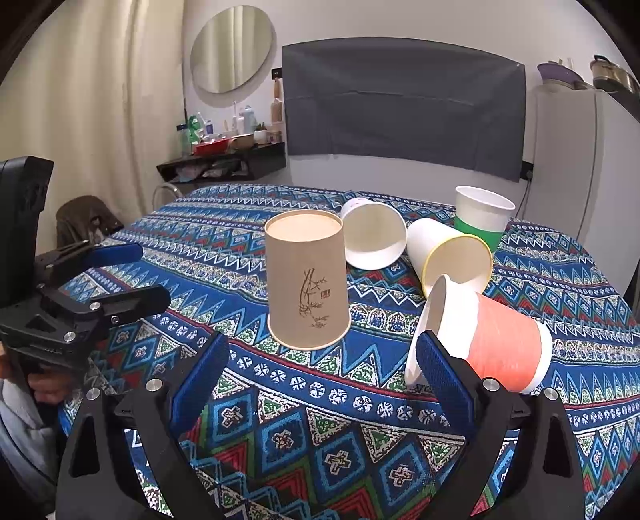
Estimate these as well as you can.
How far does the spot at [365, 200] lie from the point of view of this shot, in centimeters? 28.6 centimeters
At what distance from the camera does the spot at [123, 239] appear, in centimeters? 36.6 centimeters
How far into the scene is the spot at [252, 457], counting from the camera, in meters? 0.105 meters
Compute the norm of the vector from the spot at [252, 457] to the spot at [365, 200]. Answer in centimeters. 27.8 centimeters
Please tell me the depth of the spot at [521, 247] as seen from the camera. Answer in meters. 0.298 meters
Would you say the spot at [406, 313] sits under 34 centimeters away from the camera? yes
